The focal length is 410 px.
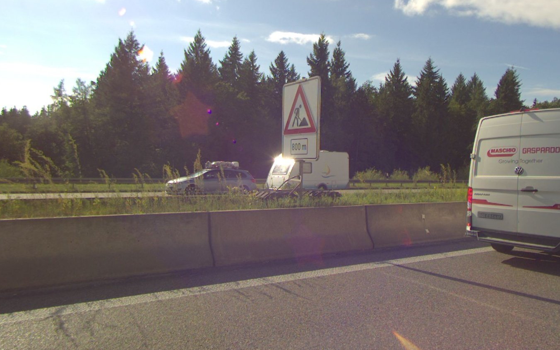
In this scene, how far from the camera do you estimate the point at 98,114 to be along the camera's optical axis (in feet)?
202

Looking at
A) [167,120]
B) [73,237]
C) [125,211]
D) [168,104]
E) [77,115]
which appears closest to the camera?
[73,237]

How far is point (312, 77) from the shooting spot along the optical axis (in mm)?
8216

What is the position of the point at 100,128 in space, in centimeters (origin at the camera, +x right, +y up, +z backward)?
(-2650, 656, -5899)

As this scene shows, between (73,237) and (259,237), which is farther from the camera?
(259,237)

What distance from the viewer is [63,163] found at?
60392 mm

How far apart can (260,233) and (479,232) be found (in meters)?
3.68

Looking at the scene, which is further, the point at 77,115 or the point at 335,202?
the point at 77,115

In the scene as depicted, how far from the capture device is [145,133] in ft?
216

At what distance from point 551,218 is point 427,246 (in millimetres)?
2345

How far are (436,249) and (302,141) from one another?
3273 mm

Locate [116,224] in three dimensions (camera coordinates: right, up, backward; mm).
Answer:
(-2371, -686, -5805)

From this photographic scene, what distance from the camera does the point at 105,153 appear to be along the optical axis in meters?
57.4

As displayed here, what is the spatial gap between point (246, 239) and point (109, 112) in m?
55.1

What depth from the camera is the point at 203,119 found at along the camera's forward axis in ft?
208

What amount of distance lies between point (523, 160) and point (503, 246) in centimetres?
132

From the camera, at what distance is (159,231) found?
614 centimetres

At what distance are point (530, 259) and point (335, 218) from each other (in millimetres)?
3290

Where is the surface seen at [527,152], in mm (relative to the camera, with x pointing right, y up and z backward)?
(3802, 331, -6465)

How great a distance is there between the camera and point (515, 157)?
260 inches

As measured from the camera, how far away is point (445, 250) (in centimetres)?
780

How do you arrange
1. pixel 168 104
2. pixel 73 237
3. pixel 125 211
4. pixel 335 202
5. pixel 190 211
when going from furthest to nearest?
pixel 168 104, pixel 335 202, pixel 190 211, pixel 125 211, pixel 73 237

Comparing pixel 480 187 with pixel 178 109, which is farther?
pixel 178 109
